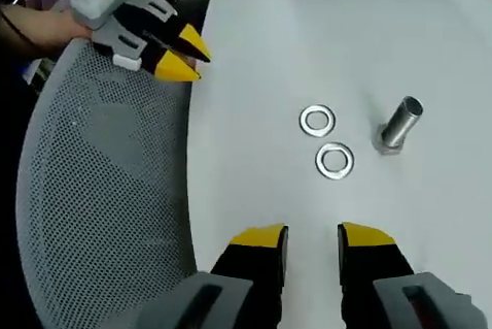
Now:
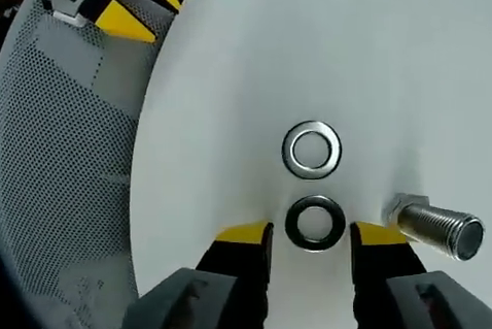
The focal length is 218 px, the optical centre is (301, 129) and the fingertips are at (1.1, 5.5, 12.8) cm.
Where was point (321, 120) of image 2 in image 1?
[318, 104]
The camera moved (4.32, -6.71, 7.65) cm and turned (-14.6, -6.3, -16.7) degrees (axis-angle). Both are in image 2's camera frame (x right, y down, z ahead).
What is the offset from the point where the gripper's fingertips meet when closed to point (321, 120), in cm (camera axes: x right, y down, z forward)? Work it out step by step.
In image 1: (318, 104)
Lens distortion: small
Corrected for the turn = (318, 104) rotated by (14.6, 6.3, 16.7) degrees = (360, 55)
Parallax in y = 55 - 120 = -65 px
Pixels from centre = 55 - 129 = -74 px
Depth = (focal length · move down - pixels from centre · move ahead) / parallax = (218 · (-6.71) - (-74) · 7.65) / (-65) = (-1462.78 - (-566.1)) / (-65) = -896.68 / (-65) = 13.8 cm
Right of the camera = (x - centre x) · depth / focal length = (321 - 301) · 13.8 / 218 = 1.3 cm
Down from the camera = (y - centre y) · depth / focal length = (120 - 129) · 13.8 / 218 = -0.6 cm
From the fingertips = (right, down, depth) - fingertips = (1.3, -0.6, 13.8) - (1.1, 5.5, 12.8) = (0.2, -6.1, 1.0) cm
If I closed now, would that point be between the fingertips? no
